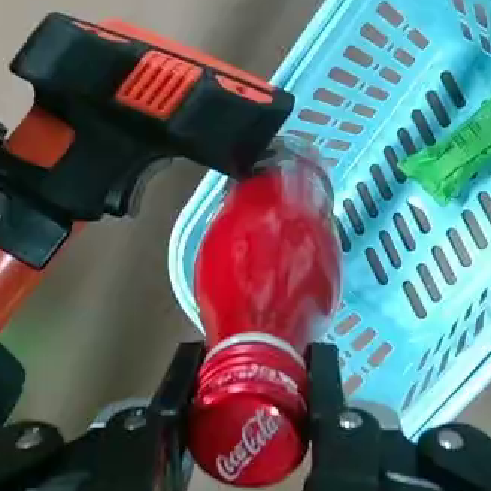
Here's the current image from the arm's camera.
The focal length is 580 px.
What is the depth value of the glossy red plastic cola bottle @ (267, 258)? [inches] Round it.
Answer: 7 in
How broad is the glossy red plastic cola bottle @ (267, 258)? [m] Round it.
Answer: 0.04 m
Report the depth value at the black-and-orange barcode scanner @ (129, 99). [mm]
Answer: 209 mm
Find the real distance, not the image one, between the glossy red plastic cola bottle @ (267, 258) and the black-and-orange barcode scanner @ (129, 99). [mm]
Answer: 83 mm
